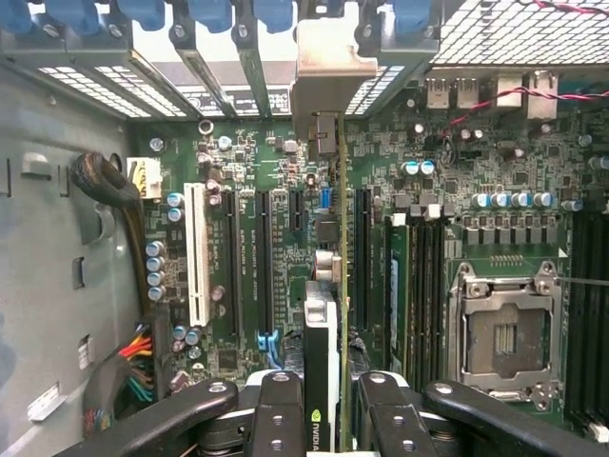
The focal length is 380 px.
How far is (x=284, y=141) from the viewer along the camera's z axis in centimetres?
23.2

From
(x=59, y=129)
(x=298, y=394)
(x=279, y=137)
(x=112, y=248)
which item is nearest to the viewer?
(x=298, y=394)

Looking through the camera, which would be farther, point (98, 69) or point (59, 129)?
point (59, 129)

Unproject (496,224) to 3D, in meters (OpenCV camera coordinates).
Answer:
(0.124, -0.006, 0.240)

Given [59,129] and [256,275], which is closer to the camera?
[59,129]

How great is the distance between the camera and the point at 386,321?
240 millimetres

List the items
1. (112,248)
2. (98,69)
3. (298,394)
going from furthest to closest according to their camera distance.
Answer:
(112,248), (98,69), (298,394)

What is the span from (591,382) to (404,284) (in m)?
0.159

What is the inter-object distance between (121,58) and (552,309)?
0.914 feet

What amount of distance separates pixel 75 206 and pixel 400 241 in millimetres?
169

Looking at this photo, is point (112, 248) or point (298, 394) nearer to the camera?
point (298, 394)

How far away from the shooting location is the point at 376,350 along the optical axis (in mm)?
243

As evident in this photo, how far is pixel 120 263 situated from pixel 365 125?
169 mm

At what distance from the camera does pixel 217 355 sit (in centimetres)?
24.1

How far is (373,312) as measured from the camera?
0.241 m

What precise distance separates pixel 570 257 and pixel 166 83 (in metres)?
0.262

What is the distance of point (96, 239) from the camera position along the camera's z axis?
7.43 inches

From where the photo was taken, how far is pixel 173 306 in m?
0.233

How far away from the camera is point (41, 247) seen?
15.0cm

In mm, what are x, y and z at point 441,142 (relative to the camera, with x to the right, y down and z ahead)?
(81, -53, 219)

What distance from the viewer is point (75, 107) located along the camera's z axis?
0.568 feet

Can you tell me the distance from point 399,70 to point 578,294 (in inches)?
7.96

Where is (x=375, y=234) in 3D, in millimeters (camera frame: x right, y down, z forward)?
(45, 1, 238)
